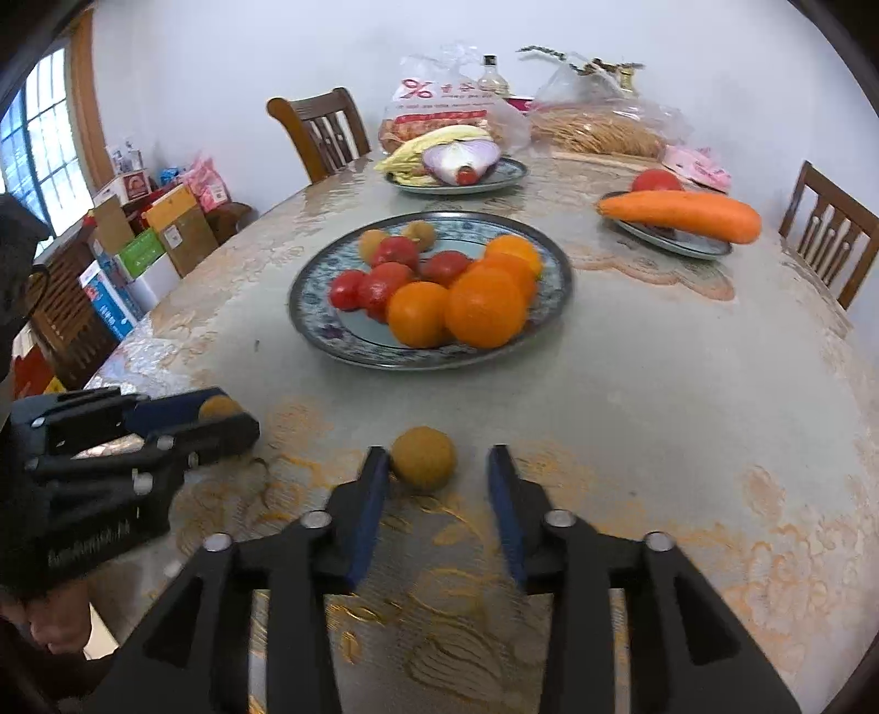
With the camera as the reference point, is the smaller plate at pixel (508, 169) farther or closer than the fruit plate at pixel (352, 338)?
Farther.
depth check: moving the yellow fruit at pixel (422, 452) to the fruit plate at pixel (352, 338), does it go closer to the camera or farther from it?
Farther.
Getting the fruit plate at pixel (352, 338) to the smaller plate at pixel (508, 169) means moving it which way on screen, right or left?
Right.
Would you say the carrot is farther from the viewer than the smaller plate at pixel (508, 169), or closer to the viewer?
Closer.
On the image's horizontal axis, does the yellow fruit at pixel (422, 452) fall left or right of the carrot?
Left.
